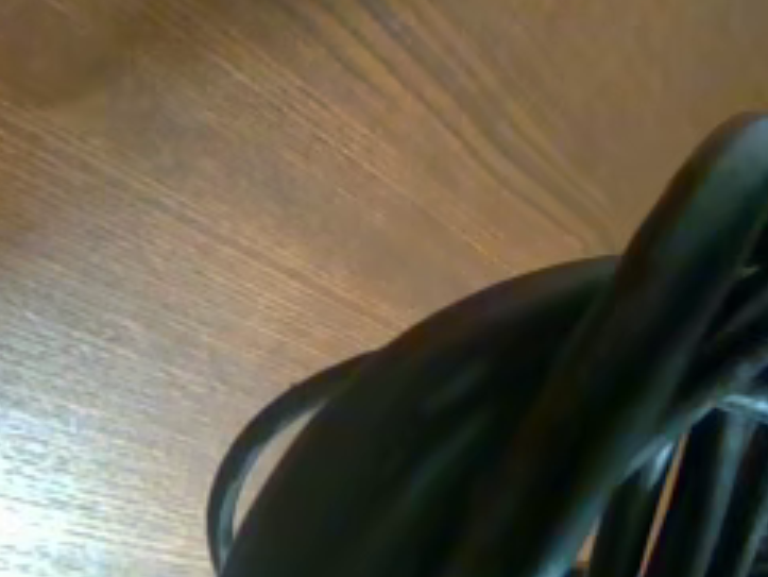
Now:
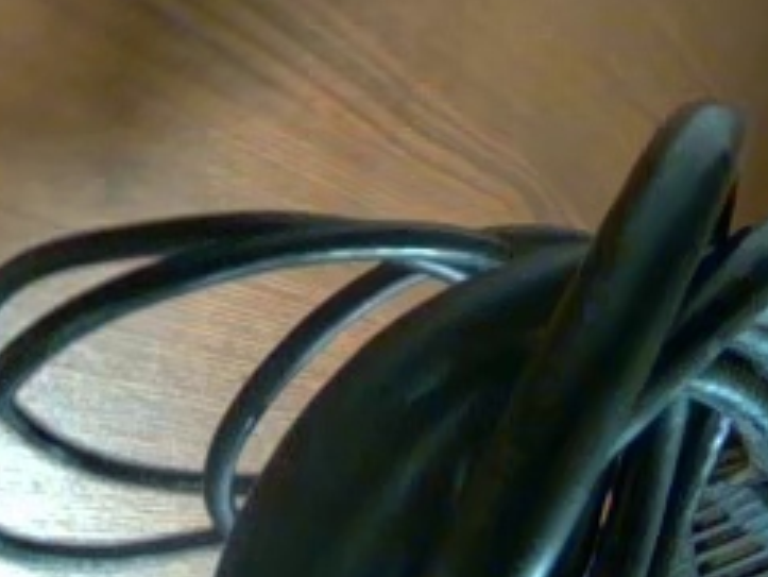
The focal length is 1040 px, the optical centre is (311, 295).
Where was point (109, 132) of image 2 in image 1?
[187, 97]
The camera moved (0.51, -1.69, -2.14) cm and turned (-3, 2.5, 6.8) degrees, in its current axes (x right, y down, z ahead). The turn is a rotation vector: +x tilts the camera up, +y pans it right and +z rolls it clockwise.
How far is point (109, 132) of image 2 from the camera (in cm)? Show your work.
Match in image 1: (187, 97)
Lens distortion: small
Corrected for the turn = (187, 97) rotated by (3, -2.5, -6.8) degrees = (113, 58)
Parallax in y = 58 - 132 = -74 px
Pixels from centre = 58 - 295 = -237 px
Depth = (focal length · move down - pixels from centre · move ahead) / parallax = (1040 · (-1.69) - (-237) · (-2.14)) / (-74) = (-1757.6 - 507.18) / (-74) = -2264.78 / (-74) = 30.6 cm
